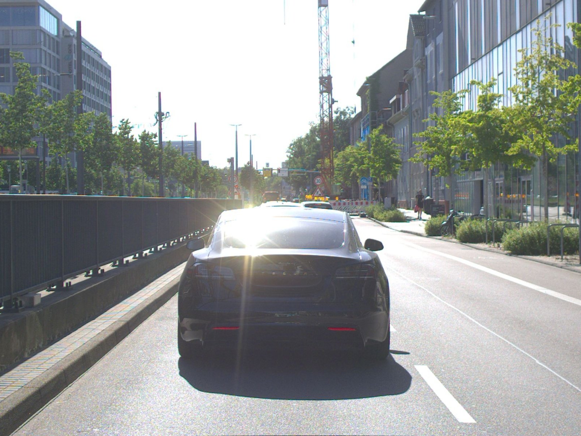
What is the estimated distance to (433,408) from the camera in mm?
9215

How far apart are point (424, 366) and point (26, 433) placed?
4.51 meters

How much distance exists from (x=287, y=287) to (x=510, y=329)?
5.37 m

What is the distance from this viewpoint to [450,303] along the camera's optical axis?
1845 cm

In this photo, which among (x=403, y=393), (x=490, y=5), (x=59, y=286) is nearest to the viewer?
(x=403, y=393)

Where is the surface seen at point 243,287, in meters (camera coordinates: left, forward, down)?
(0.40, 10.51, 0.59)

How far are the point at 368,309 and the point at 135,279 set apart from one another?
23.3ft

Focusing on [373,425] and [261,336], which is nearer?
[373,425]

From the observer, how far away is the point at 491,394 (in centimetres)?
994

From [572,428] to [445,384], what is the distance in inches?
79.6

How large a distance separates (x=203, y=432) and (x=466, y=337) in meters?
6.25

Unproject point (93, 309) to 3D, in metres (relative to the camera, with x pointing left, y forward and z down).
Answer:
(2.13, 13.41, 0.97)

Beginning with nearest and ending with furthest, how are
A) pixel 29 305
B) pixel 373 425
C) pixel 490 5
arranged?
pixel 373 425, pixel 29 305, pixel 490 5

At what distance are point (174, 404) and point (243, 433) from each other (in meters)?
1.31

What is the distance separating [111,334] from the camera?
12.6m

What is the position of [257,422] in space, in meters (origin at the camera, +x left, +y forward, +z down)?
(0.23, 8.57, 1.39)

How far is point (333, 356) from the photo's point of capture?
10.5 metres

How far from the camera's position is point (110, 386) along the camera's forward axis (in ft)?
33.3

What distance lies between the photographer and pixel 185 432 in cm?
811

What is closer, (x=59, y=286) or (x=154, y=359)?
(x=154, y=359)

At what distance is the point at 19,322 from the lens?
33.1 ft

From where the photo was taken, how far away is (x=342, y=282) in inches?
414

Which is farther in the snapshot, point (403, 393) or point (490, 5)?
point (490, 5)
